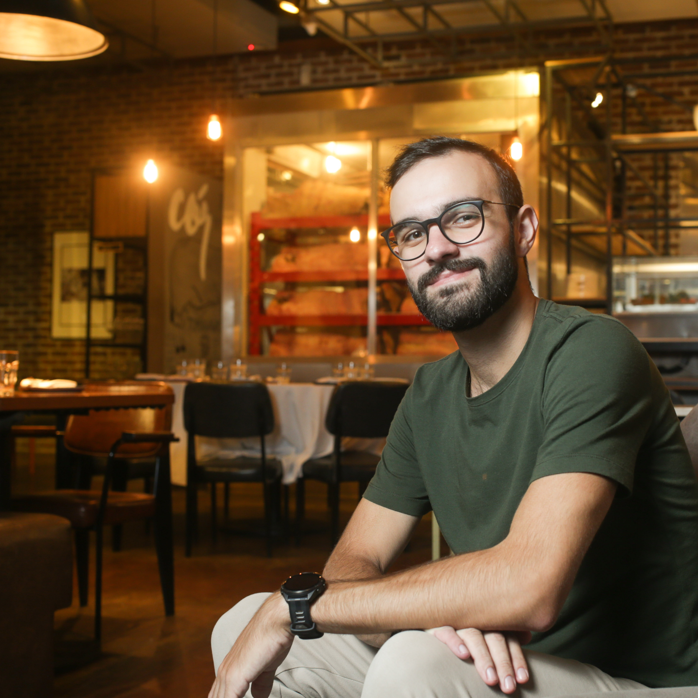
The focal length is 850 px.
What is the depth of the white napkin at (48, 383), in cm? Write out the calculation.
Endpoints: (19, 383), (78, 385)
Real span ≈ 21.1 cm
Apparent span = √((78 - 19)² + (385 - 383)²) = 59 px
Distance = focal length · real span / apparent span = 850 · 21.1 / 59 = 304.0 cm
